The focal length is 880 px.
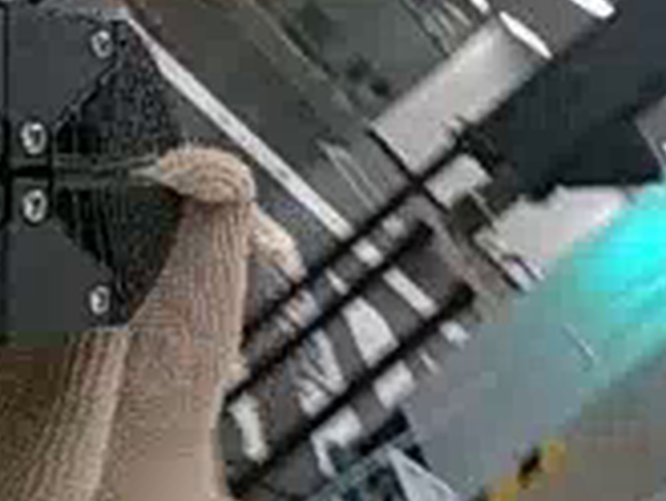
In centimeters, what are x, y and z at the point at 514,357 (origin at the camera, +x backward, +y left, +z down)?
(-263.9, -55.5, 32.3)

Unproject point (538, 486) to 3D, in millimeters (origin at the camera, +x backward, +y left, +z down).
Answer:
(-2350, -557, 631)

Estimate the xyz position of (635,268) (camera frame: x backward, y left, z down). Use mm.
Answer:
(-2568, -919, 59)

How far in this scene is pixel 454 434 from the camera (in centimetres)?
253.4

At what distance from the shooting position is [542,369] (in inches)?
96.50

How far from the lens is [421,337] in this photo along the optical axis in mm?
2279

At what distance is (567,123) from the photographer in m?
2.095

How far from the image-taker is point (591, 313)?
2.452 meters

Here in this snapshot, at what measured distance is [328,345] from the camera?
4.267 meters

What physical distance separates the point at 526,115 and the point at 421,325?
602mm

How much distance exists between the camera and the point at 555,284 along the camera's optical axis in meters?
2.720

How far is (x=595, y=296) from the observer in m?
2.602

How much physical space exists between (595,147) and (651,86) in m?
0.205

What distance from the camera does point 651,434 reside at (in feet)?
7.235
